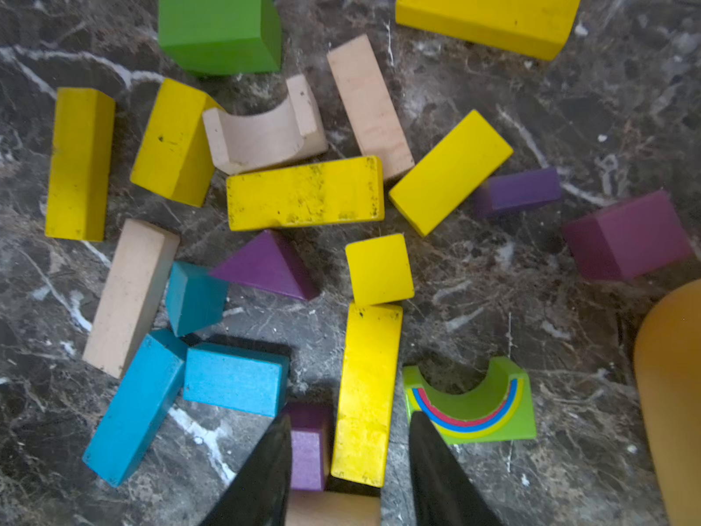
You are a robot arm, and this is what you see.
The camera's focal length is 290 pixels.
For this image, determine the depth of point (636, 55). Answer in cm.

around 15.7 cm

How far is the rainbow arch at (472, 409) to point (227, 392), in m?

around 0.135 m

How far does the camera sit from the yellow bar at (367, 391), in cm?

around 16.1 cm

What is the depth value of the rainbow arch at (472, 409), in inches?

around 5.9 in

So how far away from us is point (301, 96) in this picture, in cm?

around 15.1 cm

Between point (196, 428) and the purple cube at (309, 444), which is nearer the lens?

the purple cube at (309, 444)

